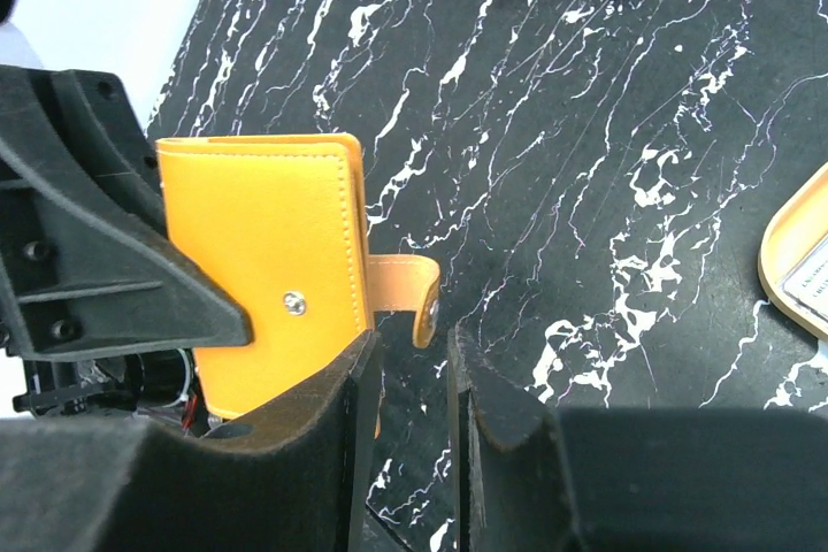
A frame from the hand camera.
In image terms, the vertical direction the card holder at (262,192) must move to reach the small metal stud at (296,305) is down.
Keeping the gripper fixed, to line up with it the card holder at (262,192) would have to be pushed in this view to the right.
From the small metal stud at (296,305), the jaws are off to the right as seen in the photo.
